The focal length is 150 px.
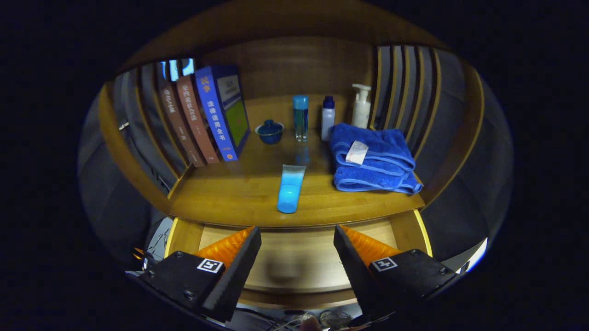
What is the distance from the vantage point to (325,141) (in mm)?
396

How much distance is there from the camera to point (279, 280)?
0.224 meters

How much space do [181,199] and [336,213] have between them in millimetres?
312

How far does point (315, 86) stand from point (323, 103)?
9.2 cm

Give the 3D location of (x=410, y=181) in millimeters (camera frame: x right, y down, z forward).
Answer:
(216, 21, 231)

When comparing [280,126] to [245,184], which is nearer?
[245,184]

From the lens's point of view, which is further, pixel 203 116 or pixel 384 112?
pixel 384 112

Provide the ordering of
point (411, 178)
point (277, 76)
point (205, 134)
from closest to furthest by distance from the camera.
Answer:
1. point (411, 178)
2. point (205, 134)
3. point (277, 76)

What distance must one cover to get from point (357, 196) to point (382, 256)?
0.181 metres

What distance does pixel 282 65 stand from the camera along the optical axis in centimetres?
30.5

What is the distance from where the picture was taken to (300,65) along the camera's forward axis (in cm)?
30.9

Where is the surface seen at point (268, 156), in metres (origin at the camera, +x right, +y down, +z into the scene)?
(-0.071, -0.040, 0.353)

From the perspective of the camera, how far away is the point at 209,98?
0.723 feet

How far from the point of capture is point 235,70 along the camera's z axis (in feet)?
0.913

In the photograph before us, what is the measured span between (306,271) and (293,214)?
157 mm

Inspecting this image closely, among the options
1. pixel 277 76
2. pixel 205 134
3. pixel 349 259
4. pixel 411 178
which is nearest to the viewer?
pixel 349 259

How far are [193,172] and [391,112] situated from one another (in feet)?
1.765

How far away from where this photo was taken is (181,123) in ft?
0.770

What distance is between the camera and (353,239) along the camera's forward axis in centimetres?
11.2

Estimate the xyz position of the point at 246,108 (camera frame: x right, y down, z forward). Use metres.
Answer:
(-0.155, -0.222, 0.402)

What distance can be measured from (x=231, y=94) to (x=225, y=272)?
14.95 inches

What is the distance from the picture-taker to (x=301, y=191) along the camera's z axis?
0.270m
